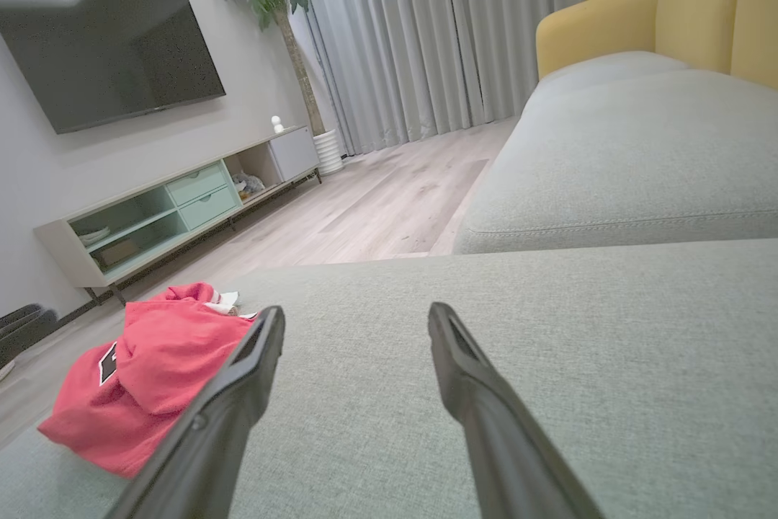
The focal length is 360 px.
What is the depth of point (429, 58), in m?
3.163
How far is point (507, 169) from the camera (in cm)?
66.0
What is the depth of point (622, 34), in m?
1.891
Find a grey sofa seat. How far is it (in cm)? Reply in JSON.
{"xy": [646, 337], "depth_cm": 20.2}
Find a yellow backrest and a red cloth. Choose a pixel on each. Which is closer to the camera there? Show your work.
Yellow backrest: pixel (694, 24), depth ≈ 118.1 cm
Red cloth: pixel (111, 420), depth ≈ 25.5 cm
Comparison: 25.5 < 118.1
Closer to the camera: red cloth
